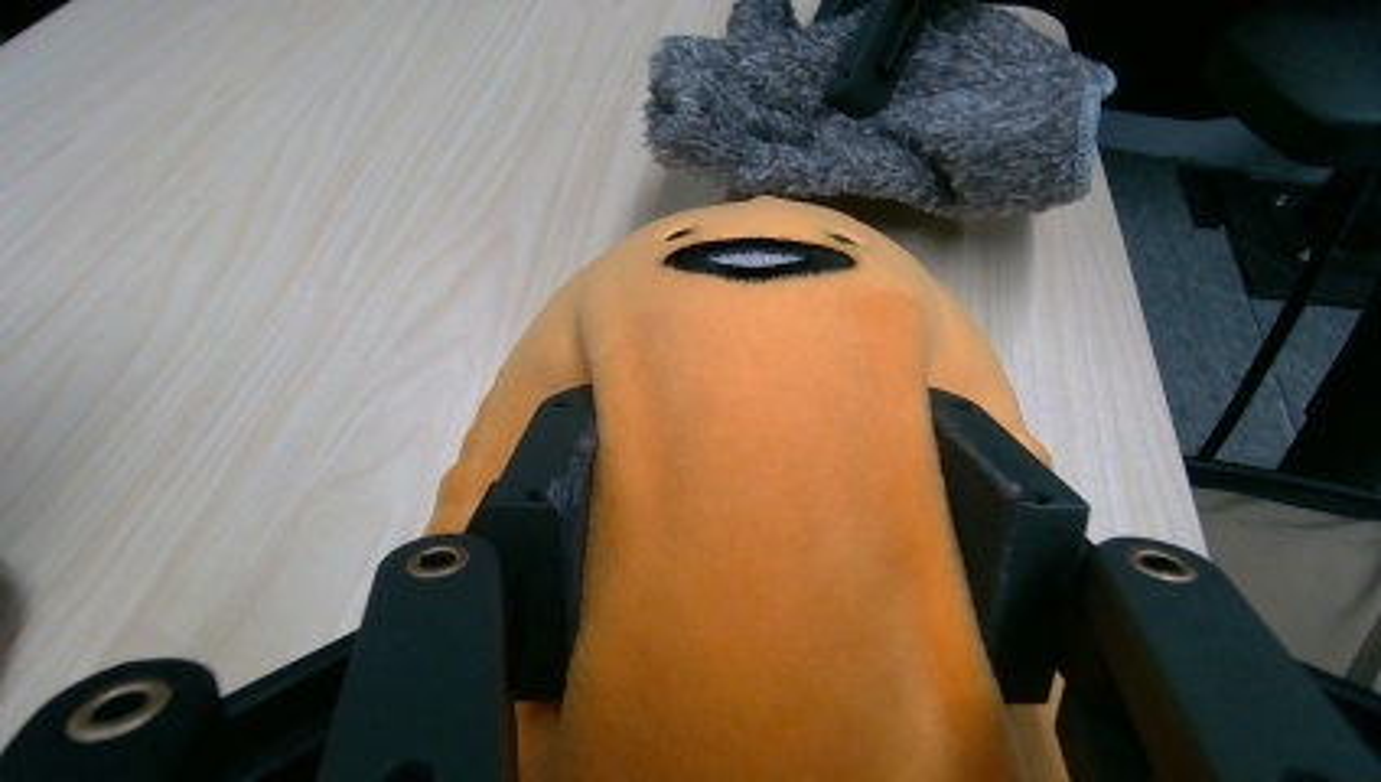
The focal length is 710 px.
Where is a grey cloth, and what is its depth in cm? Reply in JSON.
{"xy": [975, 148], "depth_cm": 22.9}
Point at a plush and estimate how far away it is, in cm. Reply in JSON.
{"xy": [780, 659], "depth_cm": 7.6}
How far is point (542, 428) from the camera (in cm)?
9.2
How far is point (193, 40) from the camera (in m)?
0.40
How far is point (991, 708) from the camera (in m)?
0.07
